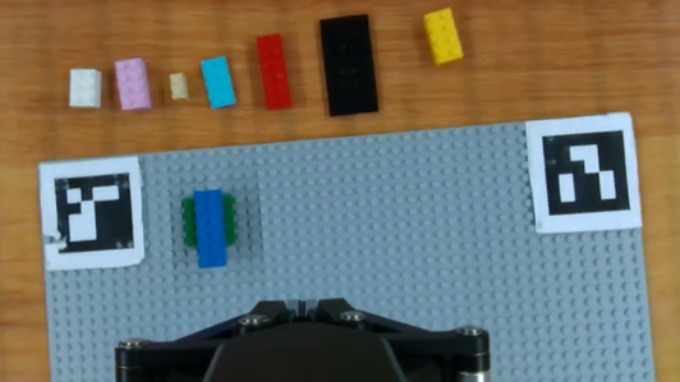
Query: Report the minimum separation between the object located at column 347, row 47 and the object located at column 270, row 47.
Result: 0.024 m.
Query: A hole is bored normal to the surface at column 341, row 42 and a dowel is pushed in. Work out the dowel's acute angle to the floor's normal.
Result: 3 degrees.
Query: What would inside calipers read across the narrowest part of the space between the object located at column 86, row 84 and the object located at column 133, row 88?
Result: 0.012 m.
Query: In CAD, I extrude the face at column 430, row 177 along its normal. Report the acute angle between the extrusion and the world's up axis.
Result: 3 degrees.
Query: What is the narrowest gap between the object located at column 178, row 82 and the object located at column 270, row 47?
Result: 0.049 m.
